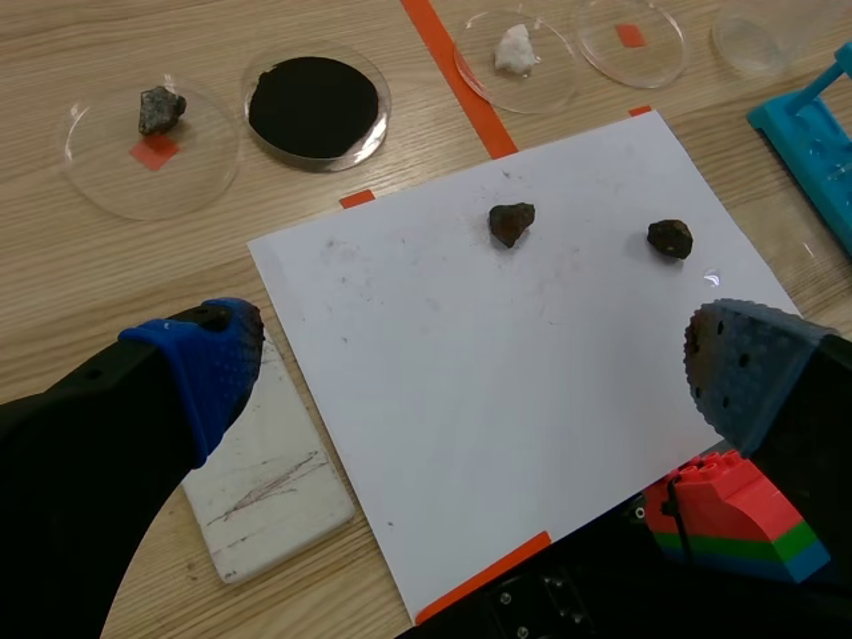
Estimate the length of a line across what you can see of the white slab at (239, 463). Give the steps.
Actual span ~ 6.2 cm
Endpoints: (184, 491), (314, 427)
Span in pixels = sqrt((314 - 184)**2 + (491 - 427)**2) = 145 px
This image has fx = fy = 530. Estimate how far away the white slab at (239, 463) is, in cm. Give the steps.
Depth = focal length * actual span / span in pixels = 530 * 6.2 / 145 = 22.7 cm
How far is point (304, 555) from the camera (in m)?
0.239
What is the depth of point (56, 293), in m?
0.258
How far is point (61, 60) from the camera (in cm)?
30.2
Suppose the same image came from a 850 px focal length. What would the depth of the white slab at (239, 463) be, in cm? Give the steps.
Depth = focal length * actual span / span in pixels = 850 * 6.2 / 145 = 36.3 cm
